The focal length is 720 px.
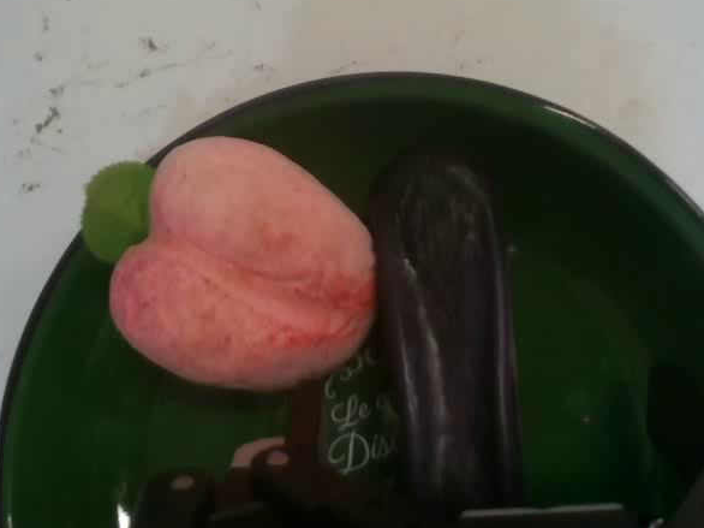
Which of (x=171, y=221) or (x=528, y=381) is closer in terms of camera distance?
(x=171, y=221)

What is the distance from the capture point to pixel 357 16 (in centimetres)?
26.3

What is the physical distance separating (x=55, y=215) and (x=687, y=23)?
22.9 centimetres

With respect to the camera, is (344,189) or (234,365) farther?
(344,189)

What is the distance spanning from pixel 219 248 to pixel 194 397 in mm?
75

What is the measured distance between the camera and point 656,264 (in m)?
0.21

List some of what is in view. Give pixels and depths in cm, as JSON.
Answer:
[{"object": "dark purple eggplant", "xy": [447, 330], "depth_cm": 19.4}, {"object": "pink plush peach", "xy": [246, 272], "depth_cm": 18.7}, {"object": "bowl", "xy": [639, 224], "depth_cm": 20.5}]

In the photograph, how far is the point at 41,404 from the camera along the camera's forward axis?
0.23 metres

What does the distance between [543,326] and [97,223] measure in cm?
13.3

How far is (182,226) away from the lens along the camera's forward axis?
190 millimetres

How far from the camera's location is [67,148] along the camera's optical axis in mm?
276

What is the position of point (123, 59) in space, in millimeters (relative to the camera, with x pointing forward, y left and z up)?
(279, 87, 78)

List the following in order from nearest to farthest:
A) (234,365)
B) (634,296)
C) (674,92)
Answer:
(234,365)
(634,296)
(674,92)

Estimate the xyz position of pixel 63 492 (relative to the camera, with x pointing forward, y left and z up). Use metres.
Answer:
(0.229, 0.090, -0.072)

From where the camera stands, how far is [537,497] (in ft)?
0.71

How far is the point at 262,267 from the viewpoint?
7.35 inches

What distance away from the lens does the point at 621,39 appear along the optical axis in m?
0.24

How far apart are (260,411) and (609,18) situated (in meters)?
0.17
